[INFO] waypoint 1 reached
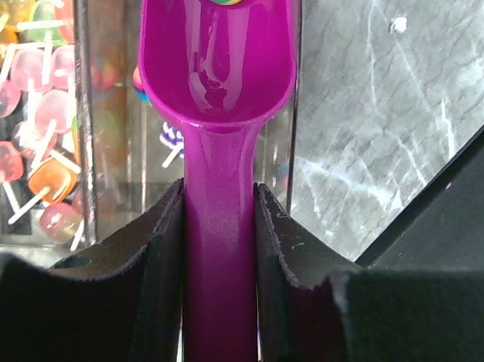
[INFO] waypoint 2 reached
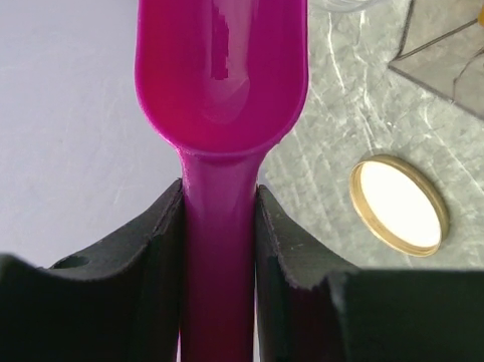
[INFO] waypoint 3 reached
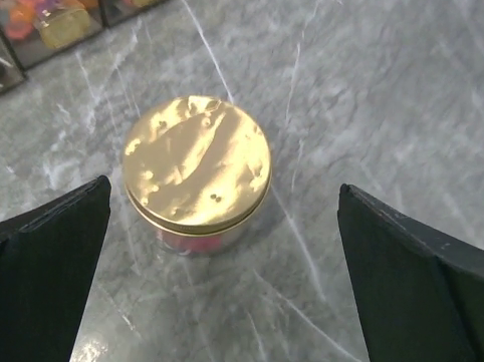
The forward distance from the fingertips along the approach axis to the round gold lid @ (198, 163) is 2 inches.
